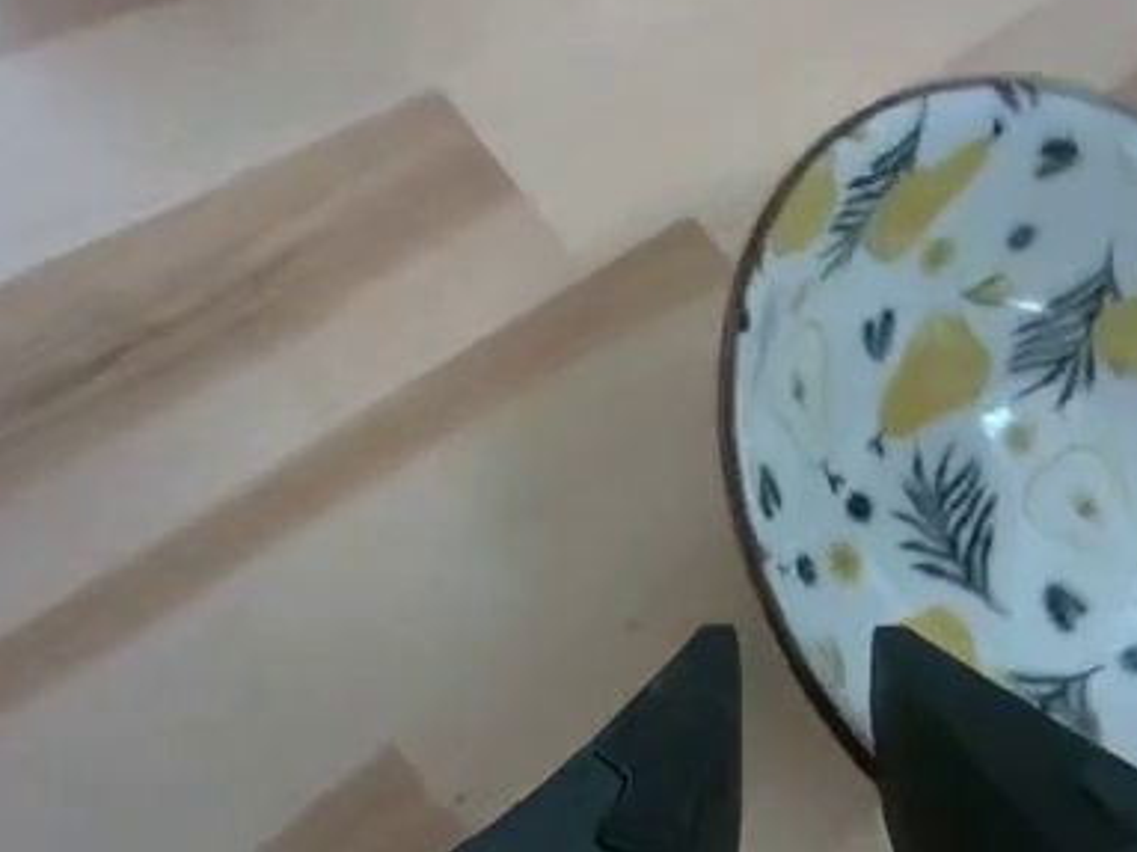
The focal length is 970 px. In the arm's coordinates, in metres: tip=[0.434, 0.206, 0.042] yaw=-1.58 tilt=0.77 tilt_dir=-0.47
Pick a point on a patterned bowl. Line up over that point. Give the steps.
Patterned bowl: pixel (1070, 470)
Going straight down, the gripper lands at: (651, 700)
Offset right in the image: about 0.072 m
Offset up in the image: about 0.042 m
Image right, in the arm's axes = (cos(yaw), sin(yaw)) = (cos(-1.58), sin(-1.58)) = (-0.009, -1.000)
Image up, in the arm's axes = (-sin(yaw), cos(yaw)) = (1.000, -0.009)
Move = offset right * image right + offset up * image up = 0.072 * (-0.009, -1.000) + 0.042 * (1.000, -0.009) = (0.041, -0.072) m
New position = tip + move = (0.434, 0.206) + (0.041, -0.072) = (0.475, 0.134) m
Length of the move = sqrt(0.041^2 + (-0.072)^2) = 0.083 m
Lined up to begin with (within 0.02 m)? 0.083 >= 0.02, so no
